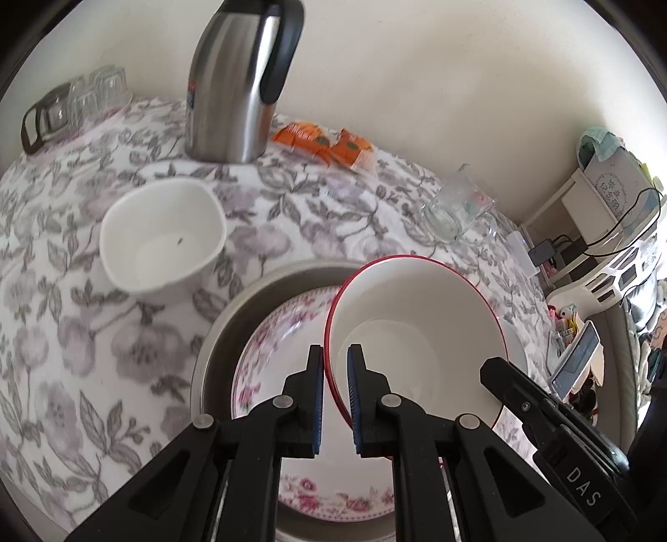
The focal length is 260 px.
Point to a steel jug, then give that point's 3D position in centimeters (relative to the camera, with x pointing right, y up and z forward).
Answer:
(238, 84), at (-10.6, 22.8, 20.6)

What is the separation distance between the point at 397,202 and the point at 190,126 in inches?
12.82

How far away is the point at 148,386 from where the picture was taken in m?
0.160

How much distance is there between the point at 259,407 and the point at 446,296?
131mm

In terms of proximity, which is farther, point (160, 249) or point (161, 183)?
point (160, 249)

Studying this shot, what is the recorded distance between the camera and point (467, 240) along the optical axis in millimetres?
415

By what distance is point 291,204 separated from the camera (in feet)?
0.981

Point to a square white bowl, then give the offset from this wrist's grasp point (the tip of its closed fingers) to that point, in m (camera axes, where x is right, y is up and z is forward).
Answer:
[163, 238], offset (-0.177, 0.086, 0.091)

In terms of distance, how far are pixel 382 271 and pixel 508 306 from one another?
1.223ft

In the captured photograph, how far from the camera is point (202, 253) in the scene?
0.759 feet

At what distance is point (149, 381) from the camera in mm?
162

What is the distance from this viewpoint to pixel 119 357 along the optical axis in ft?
0.518

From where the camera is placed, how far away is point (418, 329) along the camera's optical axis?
0.173 metres

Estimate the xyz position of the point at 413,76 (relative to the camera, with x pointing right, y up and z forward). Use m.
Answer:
(0.156, 0.406, 0.349)

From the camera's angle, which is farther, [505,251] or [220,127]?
[505,251]

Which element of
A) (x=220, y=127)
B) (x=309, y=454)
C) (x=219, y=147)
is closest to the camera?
(x=309, y=454)

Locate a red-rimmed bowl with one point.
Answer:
(417, 334)

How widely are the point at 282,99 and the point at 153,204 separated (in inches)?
14.66

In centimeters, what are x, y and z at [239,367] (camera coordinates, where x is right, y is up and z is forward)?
(-5.9, -5.1, 14.8)

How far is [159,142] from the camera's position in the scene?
11.01 inches
